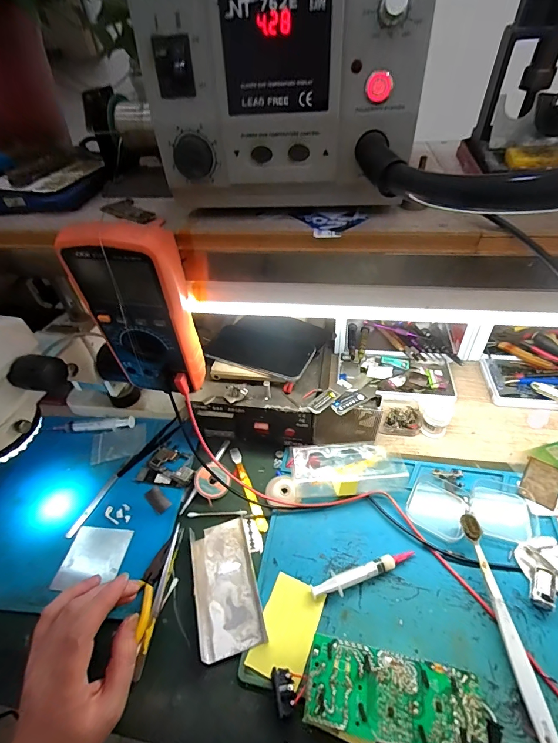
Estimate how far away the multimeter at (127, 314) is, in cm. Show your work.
Edges: (110, 221), (152, 390)
Real size: about 16.2 cm
Size in pixels = sqrt((152 - 110)^2 + (390 - 221)^2) = 174 px
Focal length: about 350 px
Depth = focal length * real size / size in pixels = 350 * 16.2 / 174 = 32.6 cm
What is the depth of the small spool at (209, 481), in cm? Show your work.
Edges: (197, 470), (226, 494)
Real size: about 4.8 cm
Size in pixels = sqrt((226 - 197)^2 + (494 - 470)^2) = 38 px
Depth = focal length * real size / size in pixels = 350 * 4.8 / 38 = 44.2 cm
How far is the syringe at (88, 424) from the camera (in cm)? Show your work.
Edges: (51, 428), (135, 422)
Real size: about 12.5 cm
Size in pixels = sqrt((135 - 51)^2 + (428 - 422)^2) = 84 px
Depth = focal length * real size / size in pixels = 350 * 12.5 / 84 = 52.1 cm
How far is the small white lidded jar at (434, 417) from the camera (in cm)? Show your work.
Edges: (434, 395), (434, 438)
Real size: about 5.9 cm
Size in pixels = 438 - 395 = 43 px
Depth = focal length * real size / size in pixels = 350 * 5.9 / 43 = 48.0 cm
